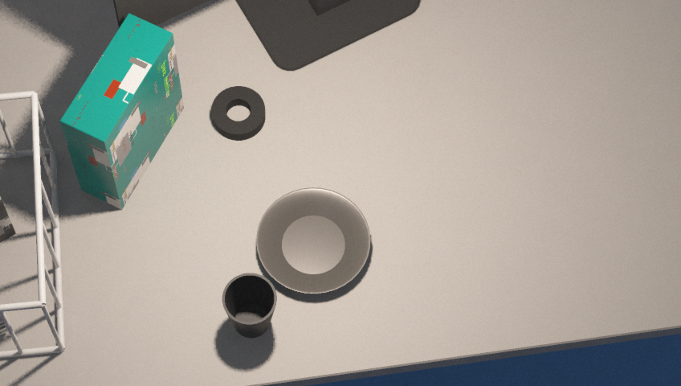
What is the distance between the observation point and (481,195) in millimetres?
2095

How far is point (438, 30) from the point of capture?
219.1cm

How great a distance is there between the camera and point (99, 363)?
199.5 cm

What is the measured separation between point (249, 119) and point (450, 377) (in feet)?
2.968

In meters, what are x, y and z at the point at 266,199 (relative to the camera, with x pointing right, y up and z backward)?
(-0.095, -0.008, -2.088)

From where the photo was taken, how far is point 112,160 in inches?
76.95

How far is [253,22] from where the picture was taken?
218.0 cm

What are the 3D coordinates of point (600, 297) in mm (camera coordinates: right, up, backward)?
(324, -131, -2042)

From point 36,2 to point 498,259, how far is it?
70.7cm

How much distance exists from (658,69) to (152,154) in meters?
0.677

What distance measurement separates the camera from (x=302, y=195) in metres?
2.072

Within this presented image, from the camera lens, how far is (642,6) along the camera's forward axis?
7.258ft

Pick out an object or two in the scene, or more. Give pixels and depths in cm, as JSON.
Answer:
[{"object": "box", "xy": [124, 111], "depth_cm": 191.4}]

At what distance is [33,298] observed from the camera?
2028 millimetres

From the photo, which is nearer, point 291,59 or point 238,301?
point 238,301

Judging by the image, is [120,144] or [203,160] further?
[203,160]

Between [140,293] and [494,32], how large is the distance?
0.587 metres
